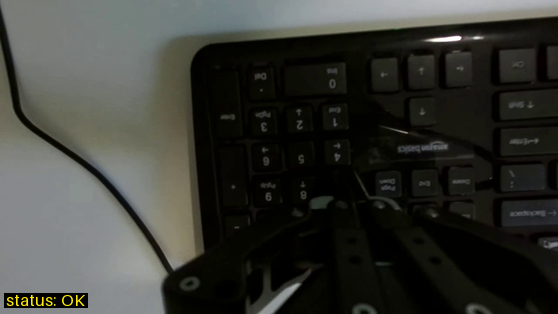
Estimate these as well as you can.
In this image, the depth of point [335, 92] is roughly one hundred sixty-seven millimetres.
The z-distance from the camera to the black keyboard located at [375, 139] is one hundred seventy millimetres.
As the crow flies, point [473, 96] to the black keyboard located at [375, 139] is fifty-five millimetres.
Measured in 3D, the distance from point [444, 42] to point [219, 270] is one hundred fifty-six millimetres.
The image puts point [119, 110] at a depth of one hundred ninety-two millimetres.
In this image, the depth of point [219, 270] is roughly ninety-one millimetres.
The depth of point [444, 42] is one hundred sixty-five millimetres.
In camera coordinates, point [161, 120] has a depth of one hundred ninety-two millimetres.
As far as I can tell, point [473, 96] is one hundred sixty-seven millimetres from the camera.
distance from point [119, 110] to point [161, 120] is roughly twenty-six millimetres
